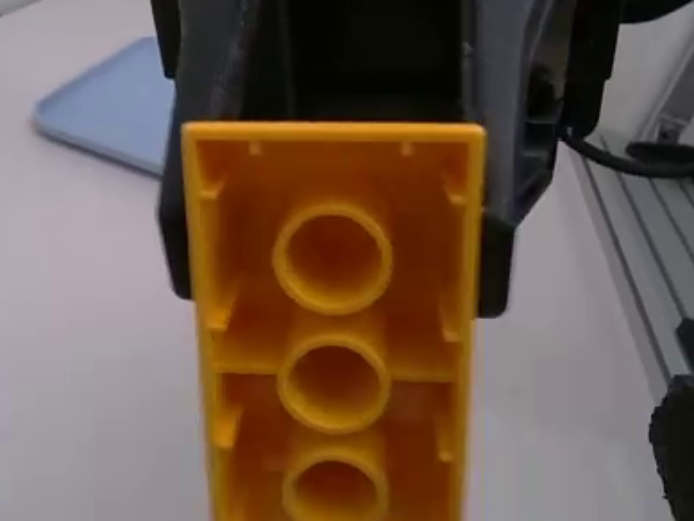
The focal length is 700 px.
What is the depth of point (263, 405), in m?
0.079
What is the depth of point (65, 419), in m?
0.347
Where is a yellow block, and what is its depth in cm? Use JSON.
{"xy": [333, 231], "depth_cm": 7.8}
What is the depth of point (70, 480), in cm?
32.1
